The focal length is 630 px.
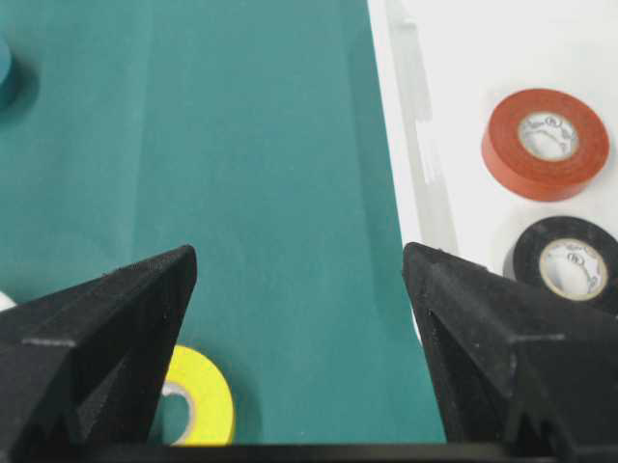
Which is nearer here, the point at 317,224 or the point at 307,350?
the point at 307,350

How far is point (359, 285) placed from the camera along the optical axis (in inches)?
13.99

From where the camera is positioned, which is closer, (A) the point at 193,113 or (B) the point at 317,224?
(B) the point at 317,224

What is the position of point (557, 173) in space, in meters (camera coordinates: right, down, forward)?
(0.148, -0.040, 0.367)

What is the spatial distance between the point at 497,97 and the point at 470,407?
13.11 inches

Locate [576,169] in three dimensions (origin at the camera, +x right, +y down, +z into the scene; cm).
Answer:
(15.9, -4.2, 36.8)

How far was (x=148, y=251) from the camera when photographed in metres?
0.362

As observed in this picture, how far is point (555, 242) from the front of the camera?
0.348 metres

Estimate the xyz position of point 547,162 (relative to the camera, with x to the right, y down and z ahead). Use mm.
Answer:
(143, -46, 370)

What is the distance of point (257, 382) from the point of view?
1.084 ft

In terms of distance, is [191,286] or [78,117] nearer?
[191,286]

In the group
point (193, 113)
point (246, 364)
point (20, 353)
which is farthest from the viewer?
point (193, 113)

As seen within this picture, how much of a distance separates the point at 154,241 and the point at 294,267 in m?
0.082

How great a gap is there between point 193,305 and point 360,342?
94 mm

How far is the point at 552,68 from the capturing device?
424 mm

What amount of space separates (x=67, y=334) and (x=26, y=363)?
0.034 feet

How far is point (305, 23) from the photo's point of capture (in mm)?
439

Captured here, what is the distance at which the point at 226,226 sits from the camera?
370 millimetres

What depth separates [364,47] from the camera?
0.430 metres

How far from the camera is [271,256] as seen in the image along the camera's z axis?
362 mm

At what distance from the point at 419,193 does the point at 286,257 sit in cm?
8.7

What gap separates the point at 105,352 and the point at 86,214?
28.7 cm

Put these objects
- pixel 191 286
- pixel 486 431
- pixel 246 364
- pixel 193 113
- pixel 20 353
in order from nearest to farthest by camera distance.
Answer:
pixel 20 353 → pixel 486 431 → pixel 191 286 → pixel 246 364 → pixel 193 113
